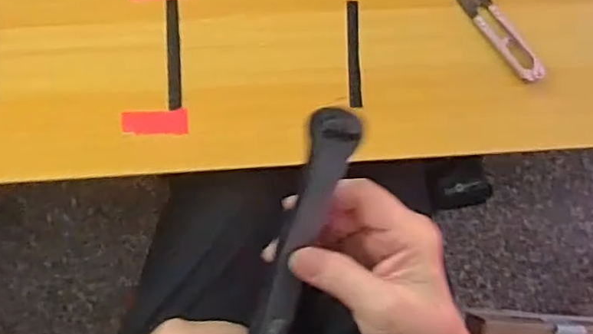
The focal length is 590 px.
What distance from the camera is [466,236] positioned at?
108.2 cm

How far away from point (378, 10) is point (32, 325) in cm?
75.8

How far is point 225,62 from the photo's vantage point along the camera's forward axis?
45.0cm

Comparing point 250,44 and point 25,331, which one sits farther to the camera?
point 25,331

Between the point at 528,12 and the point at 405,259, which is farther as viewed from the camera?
the point at 528,12

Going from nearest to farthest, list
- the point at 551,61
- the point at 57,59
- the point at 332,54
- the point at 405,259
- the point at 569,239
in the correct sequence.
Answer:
the point at 405,259 < the point at 57,59 < the point at 332,54 < the point at 551,61 < the point at 569,239

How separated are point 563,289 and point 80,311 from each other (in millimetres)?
868

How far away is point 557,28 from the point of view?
0.51 m

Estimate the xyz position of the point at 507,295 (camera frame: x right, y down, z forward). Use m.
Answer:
(0.377, 0.231, 1.094)

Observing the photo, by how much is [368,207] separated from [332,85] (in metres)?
0.15

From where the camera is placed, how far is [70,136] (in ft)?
1.38

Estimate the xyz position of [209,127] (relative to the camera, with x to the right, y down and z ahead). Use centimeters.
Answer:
(-6.6, -3.0, 44.2)

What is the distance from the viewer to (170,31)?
17.42 inches

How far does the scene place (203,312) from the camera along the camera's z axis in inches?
18.81

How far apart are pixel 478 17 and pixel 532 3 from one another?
59 millimetres

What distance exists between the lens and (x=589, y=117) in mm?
512

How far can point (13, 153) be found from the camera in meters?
0.41

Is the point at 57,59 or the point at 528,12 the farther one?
the point at 528,12

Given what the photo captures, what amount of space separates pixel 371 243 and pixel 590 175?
0.97 meters

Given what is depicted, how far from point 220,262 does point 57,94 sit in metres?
0.18

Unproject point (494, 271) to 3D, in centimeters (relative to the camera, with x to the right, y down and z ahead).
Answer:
(35.5, 18.8, 109.6)

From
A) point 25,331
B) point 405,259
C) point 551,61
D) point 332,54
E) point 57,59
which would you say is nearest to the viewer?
point 405,259

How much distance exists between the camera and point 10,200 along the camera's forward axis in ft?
3.02
